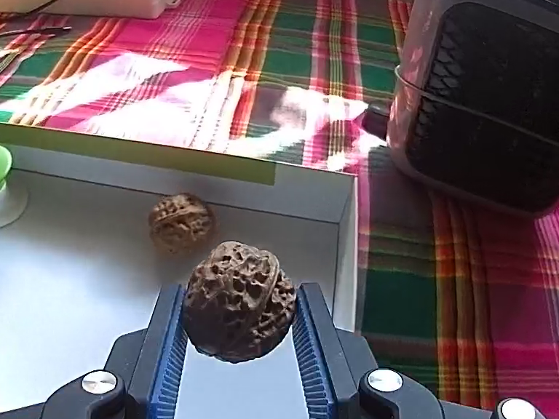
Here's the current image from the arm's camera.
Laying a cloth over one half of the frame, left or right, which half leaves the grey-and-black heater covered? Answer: right
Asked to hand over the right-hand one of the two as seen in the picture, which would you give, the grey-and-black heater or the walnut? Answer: the grey-and-black heater
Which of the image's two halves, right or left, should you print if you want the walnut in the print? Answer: left
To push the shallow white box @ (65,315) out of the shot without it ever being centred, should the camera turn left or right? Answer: right
